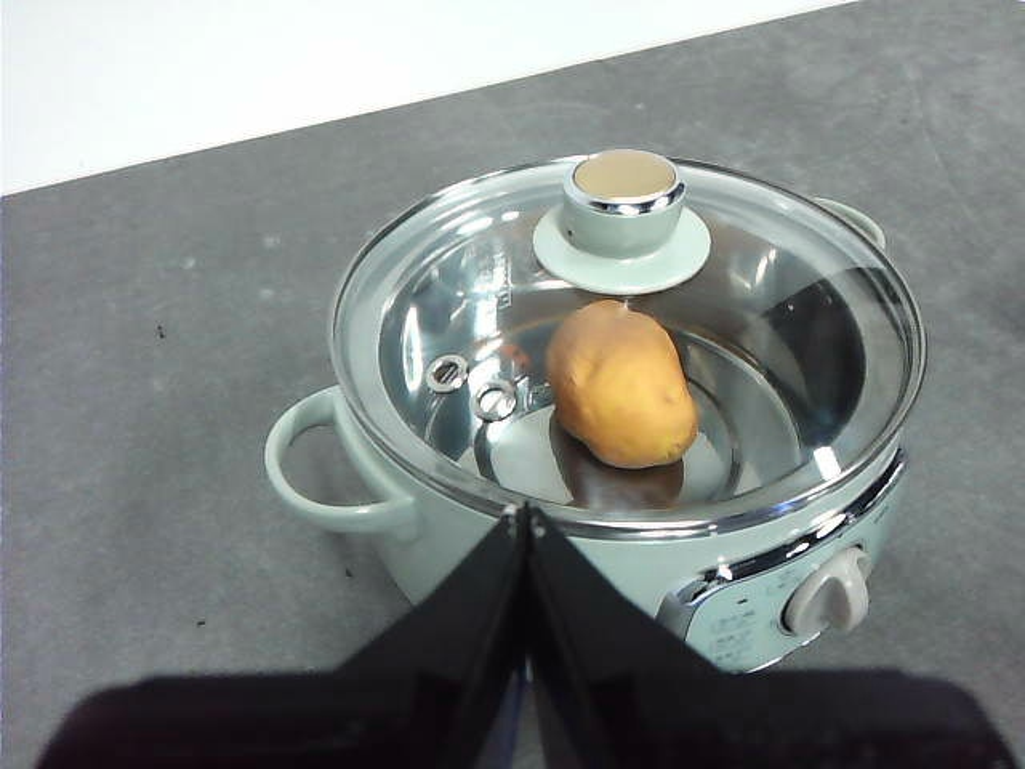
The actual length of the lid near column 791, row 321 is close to 23.6 centimetres.
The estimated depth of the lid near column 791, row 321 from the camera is 36.5 centimetres.
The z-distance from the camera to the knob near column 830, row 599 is 26.9 centimetres.
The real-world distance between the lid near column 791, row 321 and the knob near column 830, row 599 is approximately 14.9 centimetres.
